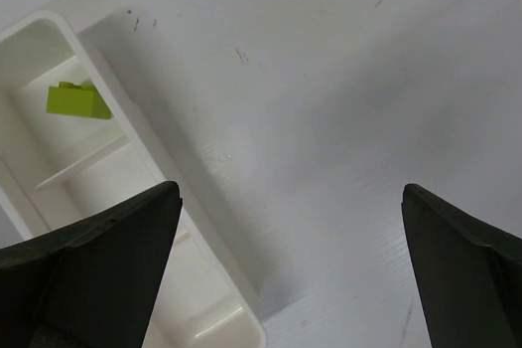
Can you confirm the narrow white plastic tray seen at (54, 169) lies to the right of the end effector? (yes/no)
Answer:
no
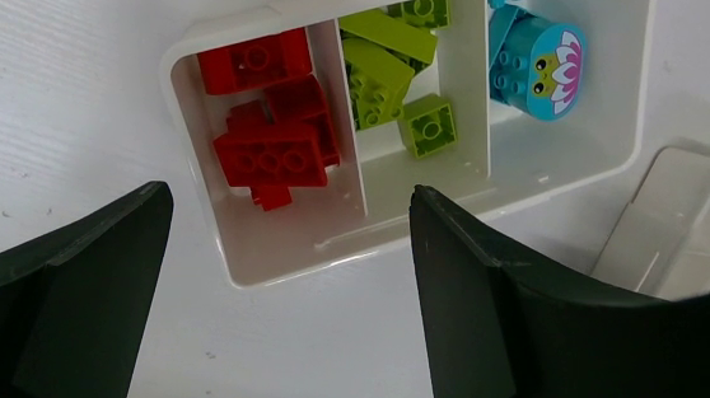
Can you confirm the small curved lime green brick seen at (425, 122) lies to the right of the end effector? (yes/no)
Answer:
yes
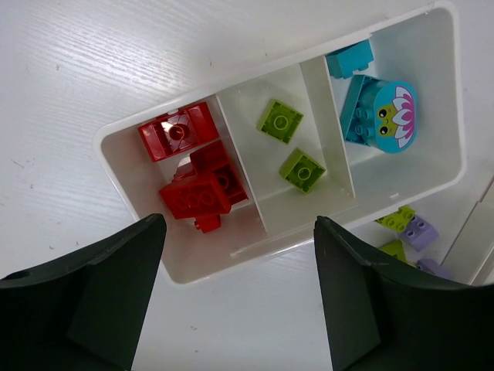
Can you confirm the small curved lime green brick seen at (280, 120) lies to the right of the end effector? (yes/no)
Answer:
yes
